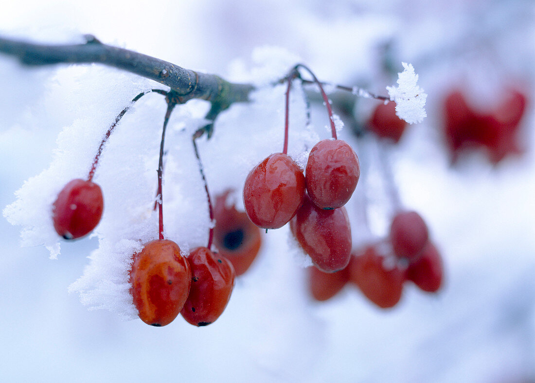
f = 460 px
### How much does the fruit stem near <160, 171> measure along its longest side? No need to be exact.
2 cm.

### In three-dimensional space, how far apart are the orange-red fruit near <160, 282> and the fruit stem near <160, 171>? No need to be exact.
2 cm.

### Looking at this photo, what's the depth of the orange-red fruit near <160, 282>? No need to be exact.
6 cm.

